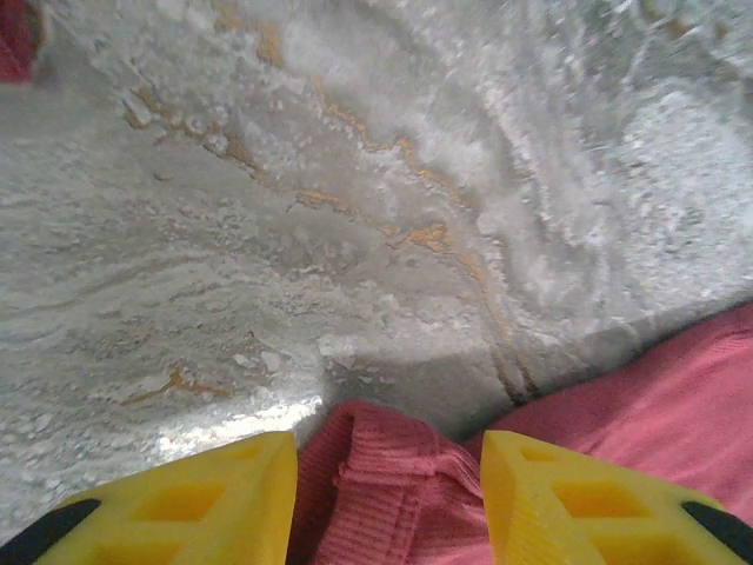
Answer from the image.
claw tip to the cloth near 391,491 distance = 1.8 centimeters
